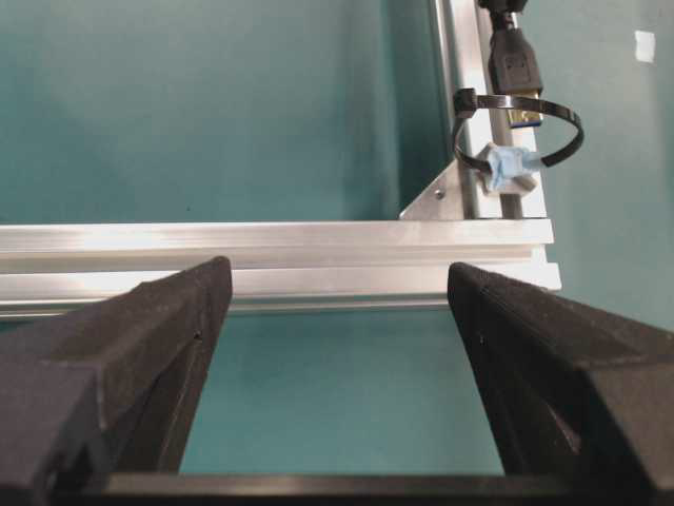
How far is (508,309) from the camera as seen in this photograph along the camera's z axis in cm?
12.1

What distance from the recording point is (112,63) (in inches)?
11.77

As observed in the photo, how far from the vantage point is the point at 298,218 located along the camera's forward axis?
287 millimetres

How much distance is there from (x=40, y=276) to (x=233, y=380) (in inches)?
3.20

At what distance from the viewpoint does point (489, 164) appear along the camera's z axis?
0.866 ft

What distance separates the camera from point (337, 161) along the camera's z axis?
29.7 centimetres

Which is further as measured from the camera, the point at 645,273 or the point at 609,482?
the point at 645,273

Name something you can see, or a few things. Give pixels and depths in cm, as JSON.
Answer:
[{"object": "plug", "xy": [513, 63], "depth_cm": 25.1}]

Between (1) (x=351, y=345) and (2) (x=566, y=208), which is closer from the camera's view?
(1) (x=351, y=345)

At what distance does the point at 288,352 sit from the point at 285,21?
0.157 metres

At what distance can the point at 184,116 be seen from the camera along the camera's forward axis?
0.968ft

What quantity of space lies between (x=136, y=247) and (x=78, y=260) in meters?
0.022

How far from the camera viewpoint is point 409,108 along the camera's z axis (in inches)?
12.22

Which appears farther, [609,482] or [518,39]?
[518,39]

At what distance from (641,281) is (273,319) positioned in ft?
0.541

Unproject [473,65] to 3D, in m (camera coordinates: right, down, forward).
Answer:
(0.064, -0.080, 0.292)

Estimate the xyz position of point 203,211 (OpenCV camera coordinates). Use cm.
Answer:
(-5.1, -1.6, 28.2)

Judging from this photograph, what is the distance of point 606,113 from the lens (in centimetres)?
32.4
